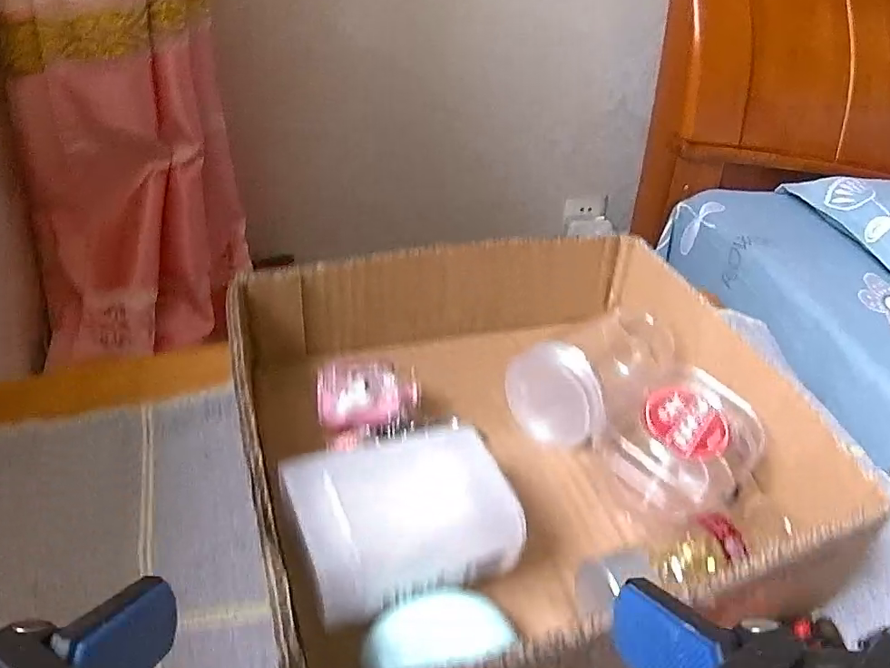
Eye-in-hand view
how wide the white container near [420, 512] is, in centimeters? Approx. 8.3 cm
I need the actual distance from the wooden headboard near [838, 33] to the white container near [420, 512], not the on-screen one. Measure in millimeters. Approx. 1173 mm
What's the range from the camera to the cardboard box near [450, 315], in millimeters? Approx. 405 mm
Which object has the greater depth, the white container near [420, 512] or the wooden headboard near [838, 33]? The wooden headboard
